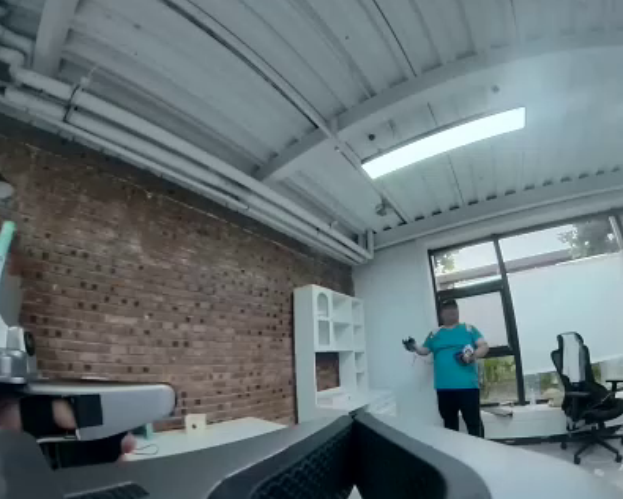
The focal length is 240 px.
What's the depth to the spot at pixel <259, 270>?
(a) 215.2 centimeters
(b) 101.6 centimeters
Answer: a
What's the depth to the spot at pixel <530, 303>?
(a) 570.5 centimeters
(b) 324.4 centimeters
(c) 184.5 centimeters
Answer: c
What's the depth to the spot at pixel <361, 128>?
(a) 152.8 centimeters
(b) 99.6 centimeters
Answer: a
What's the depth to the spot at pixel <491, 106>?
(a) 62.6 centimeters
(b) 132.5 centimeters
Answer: b
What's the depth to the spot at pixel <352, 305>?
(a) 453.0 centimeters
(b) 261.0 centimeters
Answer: b
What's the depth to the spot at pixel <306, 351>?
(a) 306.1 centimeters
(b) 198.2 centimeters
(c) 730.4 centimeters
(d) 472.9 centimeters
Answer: b
